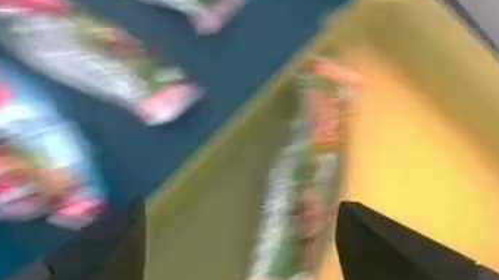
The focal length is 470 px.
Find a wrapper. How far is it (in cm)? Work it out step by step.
Location: (82, 50)
Opposite edges: (64, 84), (100, 20)
Size in pixels = sqrt((100 - 64)^2 + (84 - 20)^2) = 73 px
Real size ≈ 4.4 cm
Depth = focal length * real size / size in pixels = 470 * 4.4 / 73 = 28.3 cm
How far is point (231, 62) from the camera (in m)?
0.288
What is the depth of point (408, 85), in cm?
27.3
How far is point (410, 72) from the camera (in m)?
0.263
